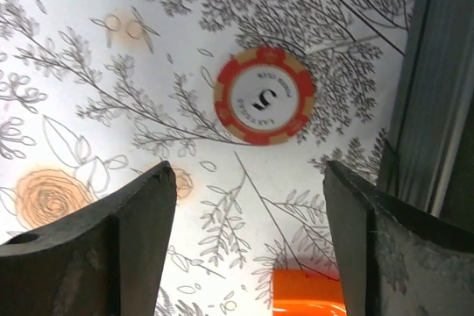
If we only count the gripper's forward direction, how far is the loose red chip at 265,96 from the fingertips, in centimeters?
2.2 centimeters
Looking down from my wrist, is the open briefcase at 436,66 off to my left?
No
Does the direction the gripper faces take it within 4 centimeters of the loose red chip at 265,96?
Yes
